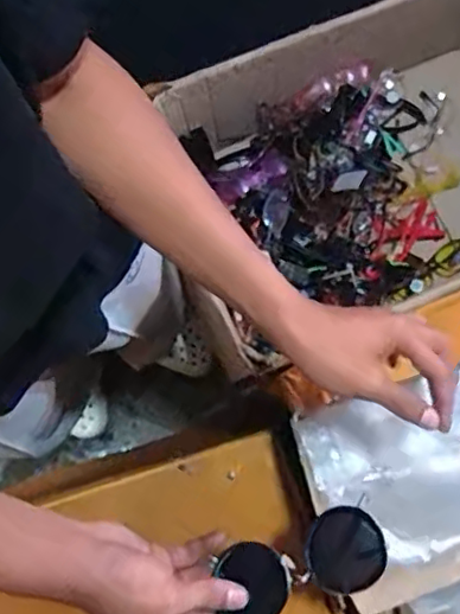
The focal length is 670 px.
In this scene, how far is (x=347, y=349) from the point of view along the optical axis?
47.4cm

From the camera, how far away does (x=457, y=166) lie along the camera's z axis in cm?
97.4

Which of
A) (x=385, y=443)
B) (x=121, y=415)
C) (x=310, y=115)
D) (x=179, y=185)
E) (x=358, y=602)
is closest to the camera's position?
(x=179, y=185)

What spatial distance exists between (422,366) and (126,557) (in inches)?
9.77

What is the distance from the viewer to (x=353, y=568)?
512 mm

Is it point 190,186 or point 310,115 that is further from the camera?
point 310,115

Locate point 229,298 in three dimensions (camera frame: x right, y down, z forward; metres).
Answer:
(0.000, -0.007, 0.483)

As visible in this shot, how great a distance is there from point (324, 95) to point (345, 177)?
4.77 inches

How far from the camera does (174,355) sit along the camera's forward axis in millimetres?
1393

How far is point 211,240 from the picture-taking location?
0.471m

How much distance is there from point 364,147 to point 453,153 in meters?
0.154

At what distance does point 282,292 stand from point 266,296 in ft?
0.040

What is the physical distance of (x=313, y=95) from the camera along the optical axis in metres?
0.912

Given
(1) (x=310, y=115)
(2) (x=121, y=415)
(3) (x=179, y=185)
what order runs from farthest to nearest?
(2) (x=121, y=415), (1) (x=310, y=115), (3) (x=179, y=185)

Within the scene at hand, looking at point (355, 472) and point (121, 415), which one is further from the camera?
point (121, 415)

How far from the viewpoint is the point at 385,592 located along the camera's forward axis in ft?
1.950

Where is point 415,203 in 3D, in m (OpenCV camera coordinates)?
(0.277, -0.155, 0.982)

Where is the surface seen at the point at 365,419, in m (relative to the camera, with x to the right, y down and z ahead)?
(0.131, 0.106, 0.655)

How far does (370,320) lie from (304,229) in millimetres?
388

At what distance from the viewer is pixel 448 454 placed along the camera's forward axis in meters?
0.632

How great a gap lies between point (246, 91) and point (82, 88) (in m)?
0.452

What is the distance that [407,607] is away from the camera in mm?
595

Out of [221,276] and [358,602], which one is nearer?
[221,276]
